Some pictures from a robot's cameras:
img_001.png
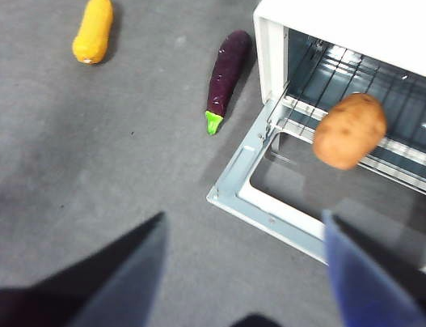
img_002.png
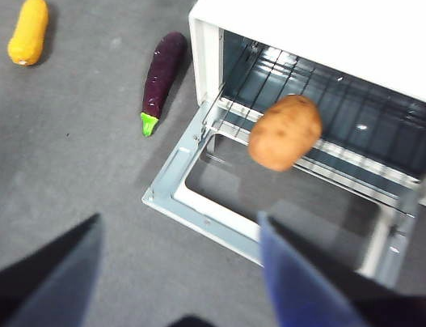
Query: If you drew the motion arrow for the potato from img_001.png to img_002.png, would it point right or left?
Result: left
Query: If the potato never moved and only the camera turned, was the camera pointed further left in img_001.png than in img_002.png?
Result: yes
